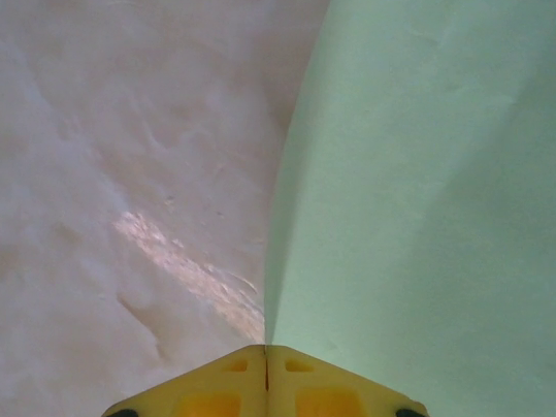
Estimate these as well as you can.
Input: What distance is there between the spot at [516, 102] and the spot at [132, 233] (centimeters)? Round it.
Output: 11 centimeters
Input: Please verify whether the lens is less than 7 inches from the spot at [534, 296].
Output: yep
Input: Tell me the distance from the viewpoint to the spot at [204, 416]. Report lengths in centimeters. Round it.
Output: 7 centimeters
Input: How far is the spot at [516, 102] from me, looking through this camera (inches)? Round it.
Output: 4 inches
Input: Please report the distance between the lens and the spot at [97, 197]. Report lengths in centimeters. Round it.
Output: 13 centimeters
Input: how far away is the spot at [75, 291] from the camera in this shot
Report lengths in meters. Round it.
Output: 0.14 meters
